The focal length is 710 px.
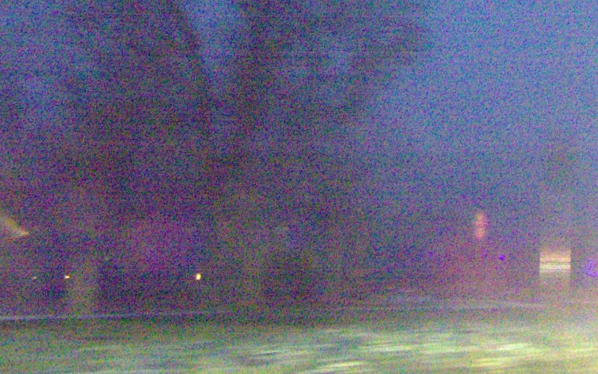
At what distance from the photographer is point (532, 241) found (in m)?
36.6

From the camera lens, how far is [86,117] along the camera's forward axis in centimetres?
1254

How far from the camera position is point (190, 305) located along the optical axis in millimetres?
18600

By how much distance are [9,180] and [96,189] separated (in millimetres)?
15370

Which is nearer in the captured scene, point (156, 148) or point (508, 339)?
point (508, 339)

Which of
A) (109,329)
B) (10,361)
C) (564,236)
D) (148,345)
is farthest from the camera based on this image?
(564,236)

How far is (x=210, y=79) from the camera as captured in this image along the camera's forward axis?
12.9 m

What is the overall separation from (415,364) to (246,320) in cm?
651

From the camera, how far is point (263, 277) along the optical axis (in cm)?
2304

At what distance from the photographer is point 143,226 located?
894 inches

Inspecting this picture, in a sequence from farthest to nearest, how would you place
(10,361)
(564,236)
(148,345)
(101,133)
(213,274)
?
1. (564,236)
2. (213,274)
3. (101,133)
4. (148,345)
5. (10,361)

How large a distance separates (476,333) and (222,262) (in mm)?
15803

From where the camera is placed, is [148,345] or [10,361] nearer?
[10,361]

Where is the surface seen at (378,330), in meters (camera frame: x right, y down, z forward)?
(1.22, 2.09, 10.59)

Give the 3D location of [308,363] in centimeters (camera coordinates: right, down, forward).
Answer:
(12, 195, 806)

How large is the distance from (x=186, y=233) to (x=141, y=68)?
1340 cm

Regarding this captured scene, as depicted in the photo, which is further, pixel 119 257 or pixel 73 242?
pixel 119 257

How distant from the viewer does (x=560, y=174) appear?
8.20 meters

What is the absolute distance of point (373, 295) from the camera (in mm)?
21364

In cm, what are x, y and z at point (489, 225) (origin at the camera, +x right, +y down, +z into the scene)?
(906, 172, 3302)

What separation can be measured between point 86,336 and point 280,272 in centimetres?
1267

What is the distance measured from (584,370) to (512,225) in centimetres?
2619

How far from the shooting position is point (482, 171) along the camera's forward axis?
33090 millimetres
